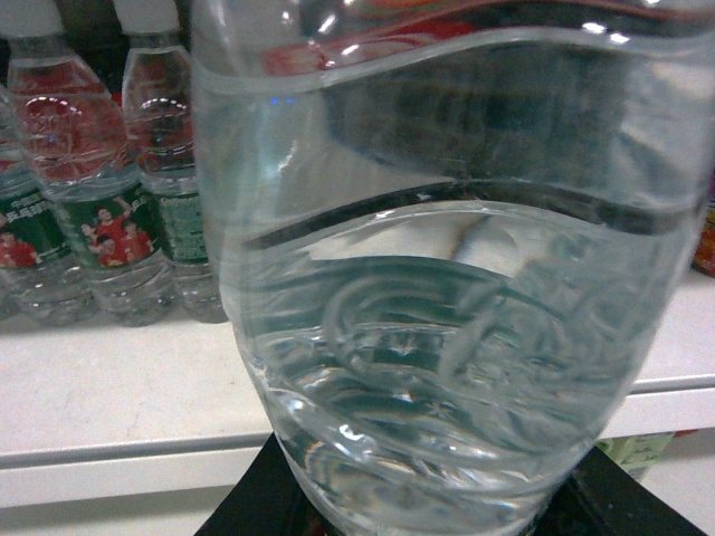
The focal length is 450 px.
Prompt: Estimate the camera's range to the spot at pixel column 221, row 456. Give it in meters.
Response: 0.281 meters

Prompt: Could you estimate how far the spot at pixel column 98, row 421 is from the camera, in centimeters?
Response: 29.1 centimeters

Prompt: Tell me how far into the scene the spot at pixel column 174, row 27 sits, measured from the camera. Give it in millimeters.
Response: 259 millimeters

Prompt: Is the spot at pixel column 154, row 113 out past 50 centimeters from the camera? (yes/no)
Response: no

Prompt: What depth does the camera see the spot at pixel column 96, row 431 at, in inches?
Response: 11.2 inches

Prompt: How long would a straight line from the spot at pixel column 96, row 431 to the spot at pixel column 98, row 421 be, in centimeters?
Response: 0.8 centimeters

